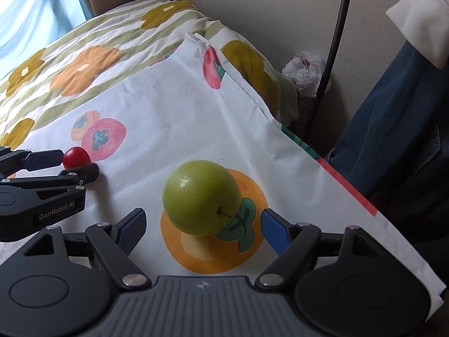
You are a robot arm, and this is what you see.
How far away from the viewer does the large green apple sit? 13.0cm
How far off is the fruit-print cloth near (189,106) from whoever took this picture? 25.4cm
Can you estimate how wide the large green apple actually is? 4.5cm
